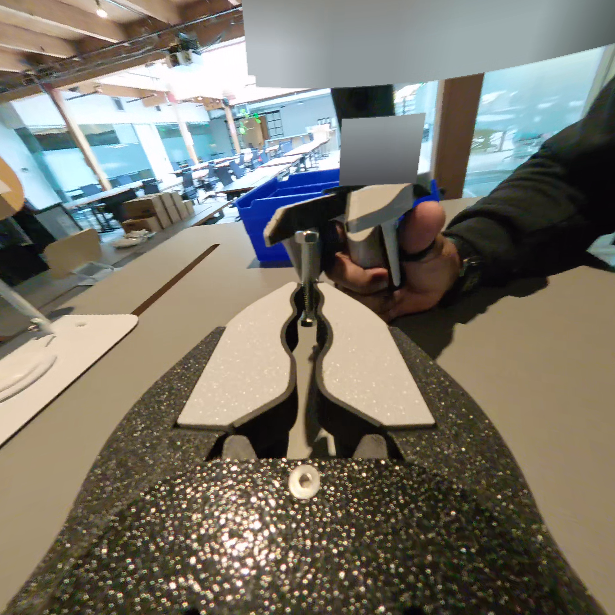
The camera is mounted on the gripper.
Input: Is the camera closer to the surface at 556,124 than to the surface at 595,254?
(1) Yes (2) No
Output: (2)
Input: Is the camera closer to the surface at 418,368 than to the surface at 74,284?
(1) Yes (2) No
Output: (1)
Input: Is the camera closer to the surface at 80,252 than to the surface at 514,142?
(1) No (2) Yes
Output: (2)
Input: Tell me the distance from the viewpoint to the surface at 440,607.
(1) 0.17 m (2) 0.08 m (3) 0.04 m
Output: (3)
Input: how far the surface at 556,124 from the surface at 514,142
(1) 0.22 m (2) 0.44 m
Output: (2)
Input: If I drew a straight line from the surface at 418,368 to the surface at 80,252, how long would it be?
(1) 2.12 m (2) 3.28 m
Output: (1)
